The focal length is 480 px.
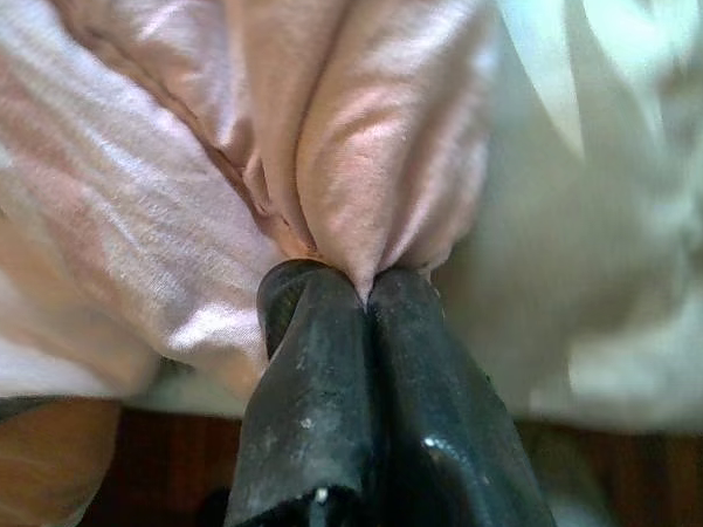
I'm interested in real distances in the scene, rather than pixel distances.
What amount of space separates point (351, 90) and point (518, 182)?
0.160ft

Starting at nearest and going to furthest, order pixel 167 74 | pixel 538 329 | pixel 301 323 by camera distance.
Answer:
pixel 301 323 < pixel 167 74 < pixel 538 329

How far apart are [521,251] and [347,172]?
0.175ft

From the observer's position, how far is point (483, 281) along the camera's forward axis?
0.375 feet

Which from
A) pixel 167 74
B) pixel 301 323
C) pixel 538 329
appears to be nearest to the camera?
pixel 301 323

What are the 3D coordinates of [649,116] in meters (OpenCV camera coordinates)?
(0.070, -0.034, 0.108)

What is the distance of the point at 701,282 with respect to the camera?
0.374ft

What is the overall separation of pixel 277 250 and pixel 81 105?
0.164 ft

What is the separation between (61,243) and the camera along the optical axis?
10.6 centimetres

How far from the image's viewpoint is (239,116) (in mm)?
95

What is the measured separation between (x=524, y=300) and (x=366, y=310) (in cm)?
5.6

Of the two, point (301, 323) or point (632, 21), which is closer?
point (301, 323)

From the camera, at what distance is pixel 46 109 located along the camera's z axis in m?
0.095

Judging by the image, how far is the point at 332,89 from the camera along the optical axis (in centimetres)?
7.9

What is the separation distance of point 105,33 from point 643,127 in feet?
0.392

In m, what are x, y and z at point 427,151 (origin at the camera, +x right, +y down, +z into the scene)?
(0.014, -0.021, 0.088)

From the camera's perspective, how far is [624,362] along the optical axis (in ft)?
0.413

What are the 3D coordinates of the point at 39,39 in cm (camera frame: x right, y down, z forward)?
(-6.2, -4.4, 9.1)

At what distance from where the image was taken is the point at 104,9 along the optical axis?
0.088 meters

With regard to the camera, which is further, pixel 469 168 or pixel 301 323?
pixel 469 168

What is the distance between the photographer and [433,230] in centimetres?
9.5
